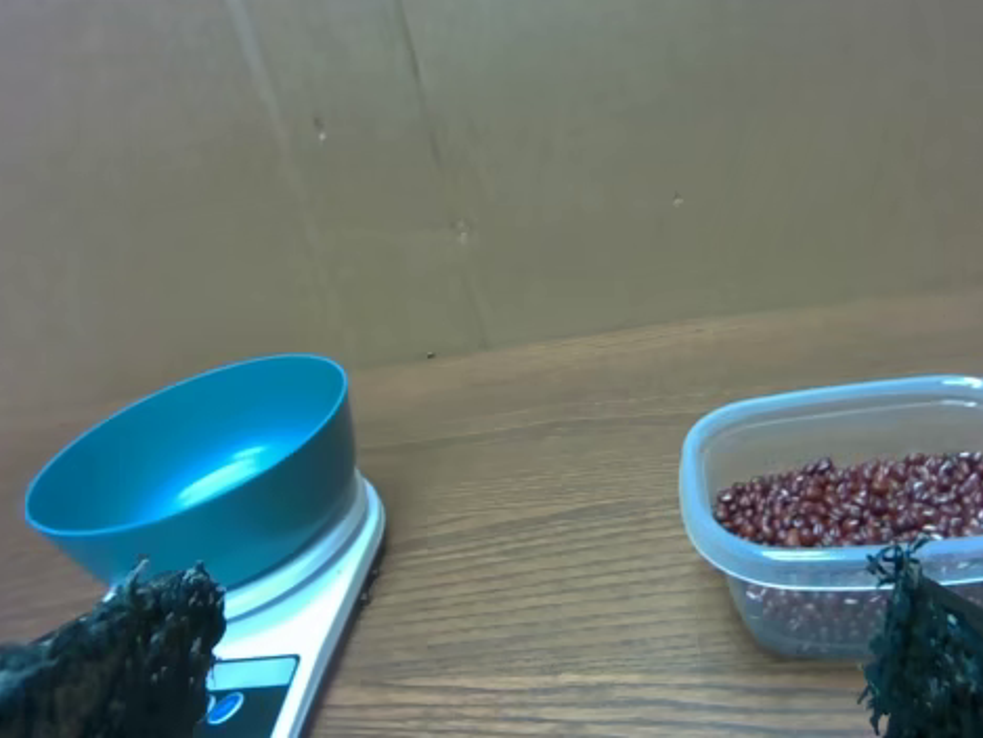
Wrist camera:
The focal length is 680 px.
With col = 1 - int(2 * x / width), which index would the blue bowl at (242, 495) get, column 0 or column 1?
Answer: column 1
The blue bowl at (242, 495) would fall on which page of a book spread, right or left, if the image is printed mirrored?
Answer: right
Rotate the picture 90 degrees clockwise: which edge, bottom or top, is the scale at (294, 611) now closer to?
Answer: top
